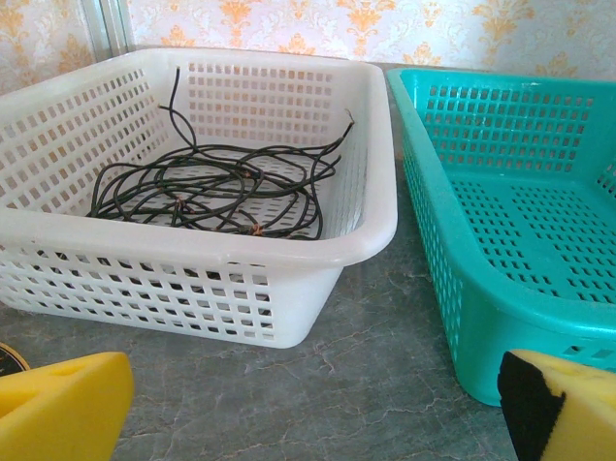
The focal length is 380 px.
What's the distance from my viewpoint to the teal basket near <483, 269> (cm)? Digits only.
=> 13.2
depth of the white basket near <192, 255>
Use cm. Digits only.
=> 13.7
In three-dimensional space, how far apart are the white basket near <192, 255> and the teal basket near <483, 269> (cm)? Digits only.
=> 10.3
